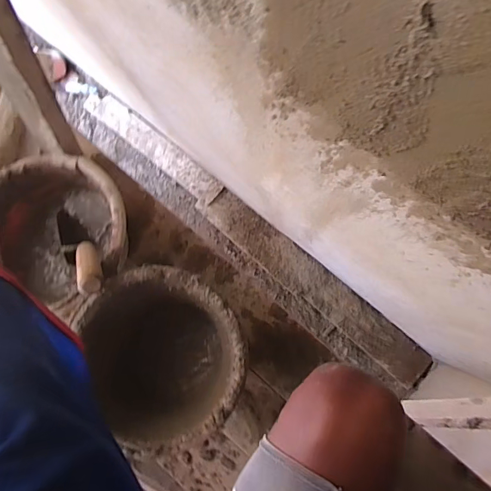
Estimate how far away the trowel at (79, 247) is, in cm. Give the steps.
Edges: (62, 209), (97, 292)
Actual span ≈ 14.0 cm
Span in the image = √((97 − 62)² + (292 − 209)²) = 90 px
Focal length ≈ 400 px
Depth = focal length × actual span ÷ span in the image = 400 × 14.0 ÷ 90 = 62.2 cm
